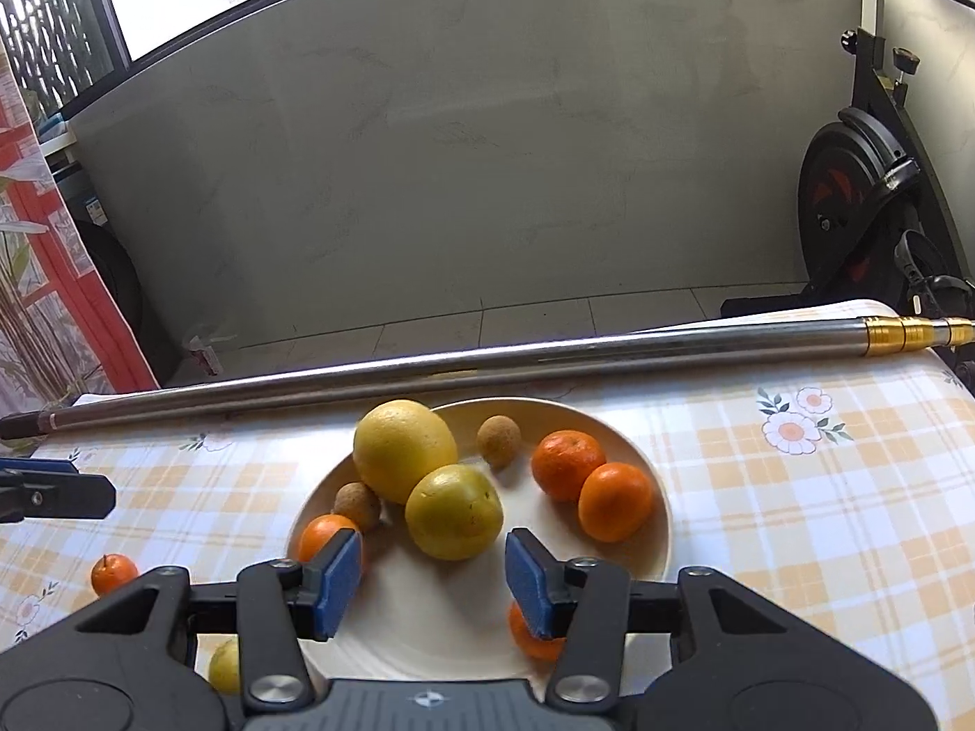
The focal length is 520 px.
1. Does a tool sliding straight from the yellow-green round citrus to the small yellow fruit at (x=225, y=666) move toward the image's left edge?
yes
2. A vertical line sweeps across the photo from right to left. Which does it reach last, the small yellow fruit at (x=225, y=666) or the large yellow grapefruit-like fruit at (x=405, y=450)?
the small yellow fruit
3. I want a half-size crop that includes the part of the round cream bowl at (x=659, y=551). Which half do I discard, left or right?
left
4. To tow the round cream bowl at (x=659, y=551) toward the nearer side edge of the picture, do you pull it left?
no
